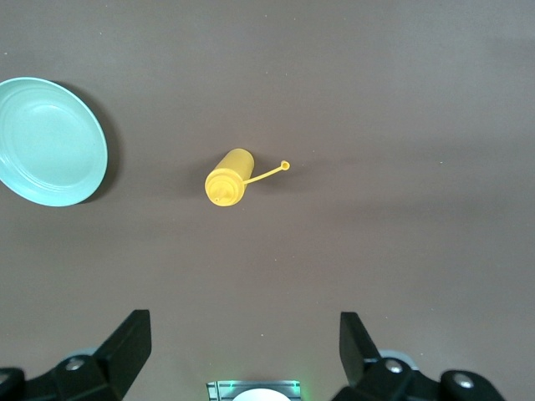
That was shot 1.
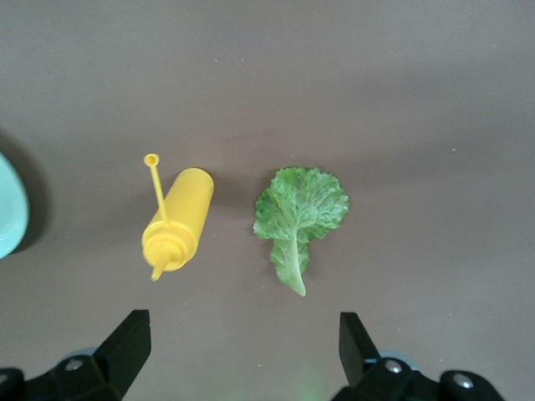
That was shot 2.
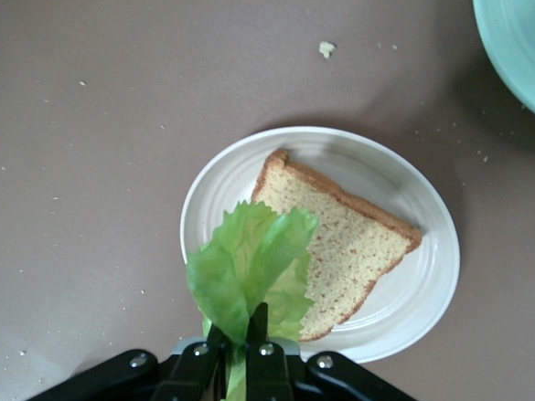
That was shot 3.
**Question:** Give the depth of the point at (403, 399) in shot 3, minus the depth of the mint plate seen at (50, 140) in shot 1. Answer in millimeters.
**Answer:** -418 millimetres.

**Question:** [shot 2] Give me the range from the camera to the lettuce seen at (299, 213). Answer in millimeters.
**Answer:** 407 millimetres.

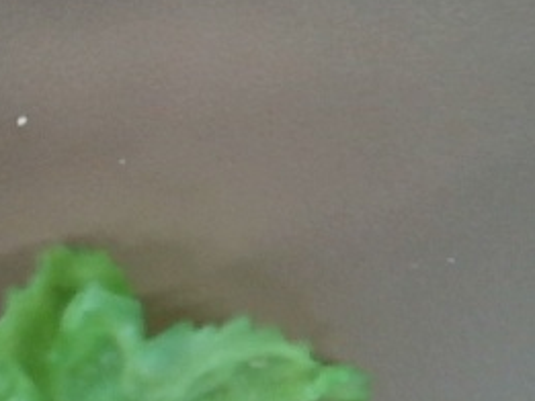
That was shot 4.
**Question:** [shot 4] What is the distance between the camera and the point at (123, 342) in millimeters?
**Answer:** 122 millimetres.

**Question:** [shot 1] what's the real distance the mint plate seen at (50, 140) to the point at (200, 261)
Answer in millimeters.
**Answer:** 313 millimetres.

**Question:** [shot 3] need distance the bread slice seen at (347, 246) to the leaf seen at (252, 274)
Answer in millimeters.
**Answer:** 117 millimetres.

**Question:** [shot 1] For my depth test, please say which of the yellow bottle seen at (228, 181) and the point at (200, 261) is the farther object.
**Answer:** The point at (200, 261).

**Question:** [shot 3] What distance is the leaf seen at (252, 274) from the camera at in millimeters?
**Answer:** 143 millimetres.

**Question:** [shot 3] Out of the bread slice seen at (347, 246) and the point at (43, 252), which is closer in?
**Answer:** The bread slice seen at (347, 246).

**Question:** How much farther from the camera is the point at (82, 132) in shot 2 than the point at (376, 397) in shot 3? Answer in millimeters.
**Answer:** 277 millimetres.

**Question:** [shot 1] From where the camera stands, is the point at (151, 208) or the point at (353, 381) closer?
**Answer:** The point at (353, 381).

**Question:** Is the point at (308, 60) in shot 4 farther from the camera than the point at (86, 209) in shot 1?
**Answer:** No.

